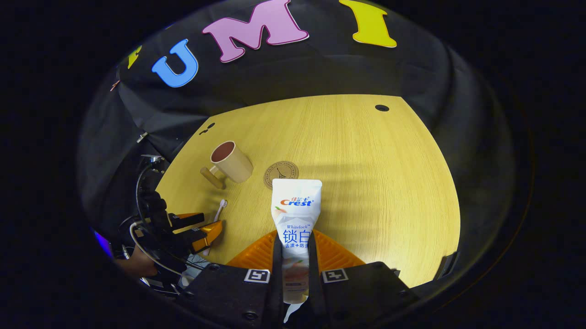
Please tell me the depth of point <282, 244> as seen from the camera. [centimetres] The z-distance from the camera to point <282, 244> is 11.3 cm.
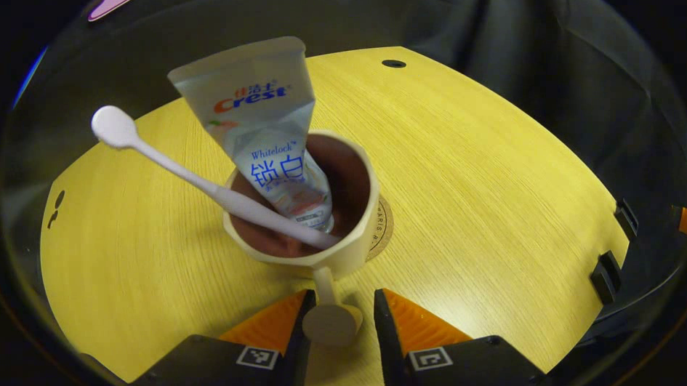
Please tell me the depth of point <165, 118> as seen from the camera. [centimetres] The z-distance from the camera to point <165, 118> is 32.8 cm.
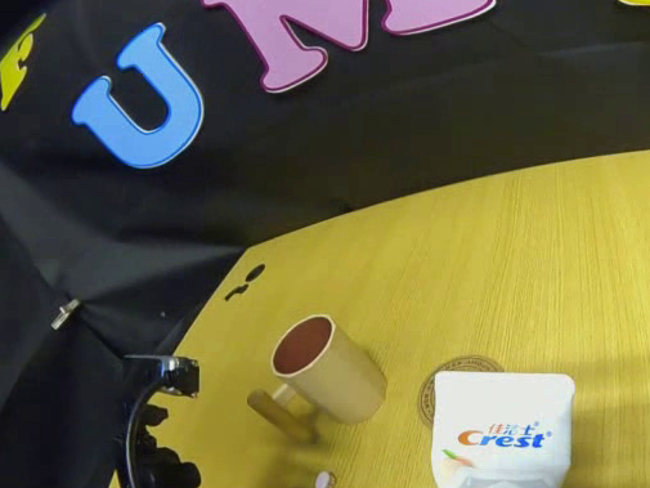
Please tell me the depth of point <229, 331> as seen from the camera. [centimetres] The z-distance from the camera to point <229, 331> is 74.9 cm.
